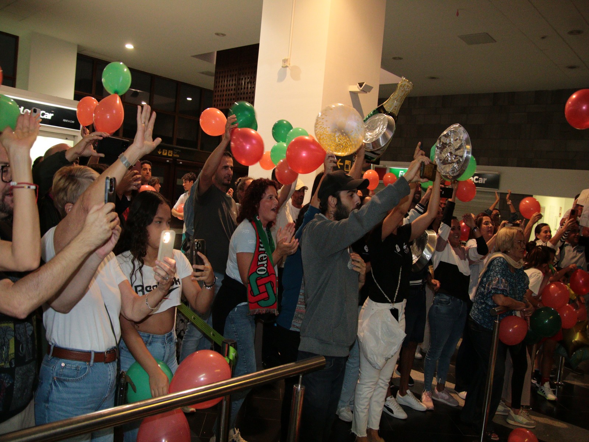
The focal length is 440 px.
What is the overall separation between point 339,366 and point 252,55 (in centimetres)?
699

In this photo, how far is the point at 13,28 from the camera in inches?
347

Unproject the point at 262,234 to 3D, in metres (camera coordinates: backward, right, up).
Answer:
(-2.74, -0.20, -0.09)

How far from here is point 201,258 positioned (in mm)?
2064

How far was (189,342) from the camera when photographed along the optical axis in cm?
287

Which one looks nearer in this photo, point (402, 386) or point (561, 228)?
point (402, 386)

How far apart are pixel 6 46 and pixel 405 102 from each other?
9040mm

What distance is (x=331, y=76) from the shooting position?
14.8 feet

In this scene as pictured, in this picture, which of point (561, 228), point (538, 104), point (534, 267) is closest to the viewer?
point (534, 267)

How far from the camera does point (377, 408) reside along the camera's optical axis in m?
2.94

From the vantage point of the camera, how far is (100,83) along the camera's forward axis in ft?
35.8

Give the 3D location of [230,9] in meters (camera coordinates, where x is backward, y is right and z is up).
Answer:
(-6.90, -1.00, 3.31)

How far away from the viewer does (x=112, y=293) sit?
1734 mm

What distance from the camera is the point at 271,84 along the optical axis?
486cm

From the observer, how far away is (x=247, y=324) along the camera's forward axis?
2.70m

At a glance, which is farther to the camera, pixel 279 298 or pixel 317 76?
pixel 317 76

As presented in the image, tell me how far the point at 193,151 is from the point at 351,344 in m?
10.9

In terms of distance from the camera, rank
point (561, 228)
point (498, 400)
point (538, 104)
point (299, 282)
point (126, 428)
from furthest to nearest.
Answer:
1. point (538, 104)
2. point (561, 228)
3. point (498, 400)
4. point (299, 282)
5. point (126, 428)

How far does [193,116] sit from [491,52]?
7998mm

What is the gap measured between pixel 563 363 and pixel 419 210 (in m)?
3.05

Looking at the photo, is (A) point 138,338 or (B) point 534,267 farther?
(B) point 534,267

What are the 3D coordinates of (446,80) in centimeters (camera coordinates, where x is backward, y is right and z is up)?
(-955, 329, 303)

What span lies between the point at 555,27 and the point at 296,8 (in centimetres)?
411
